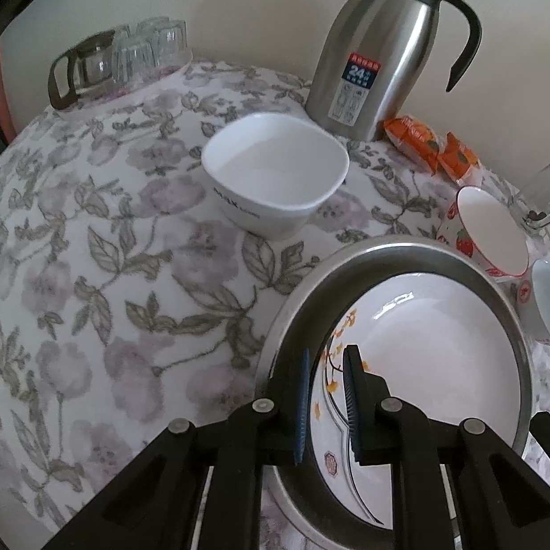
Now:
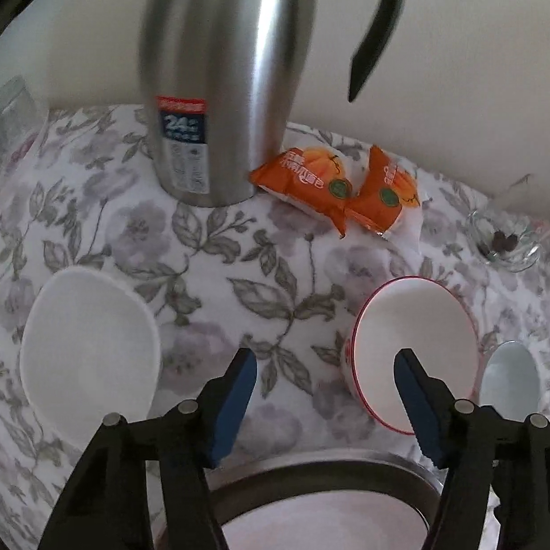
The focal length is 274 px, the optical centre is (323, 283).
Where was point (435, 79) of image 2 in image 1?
[489, 98]
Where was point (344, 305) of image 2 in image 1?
[436, 211]
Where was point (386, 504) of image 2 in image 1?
[489, 319]
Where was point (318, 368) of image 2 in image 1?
[423, 238]
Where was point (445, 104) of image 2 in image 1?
[494, 117]
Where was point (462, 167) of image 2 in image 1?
[505, 168]
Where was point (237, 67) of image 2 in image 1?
[399, 54]
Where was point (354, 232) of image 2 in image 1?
[439, 176]
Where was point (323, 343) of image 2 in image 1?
[424, 228]
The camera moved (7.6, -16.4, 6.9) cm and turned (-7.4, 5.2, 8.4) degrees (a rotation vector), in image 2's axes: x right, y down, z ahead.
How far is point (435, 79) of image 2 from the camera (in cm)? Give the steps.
In image 1: (489, 98)
Lens distortion: too large to triangulate
Depth by eye ~ 24.1 cm
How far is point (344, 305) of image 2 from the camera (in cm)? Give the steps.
In image 1: (436, 211)
Lens distortion: too large to triangulate
Depth by eye ~ 23.5 cm
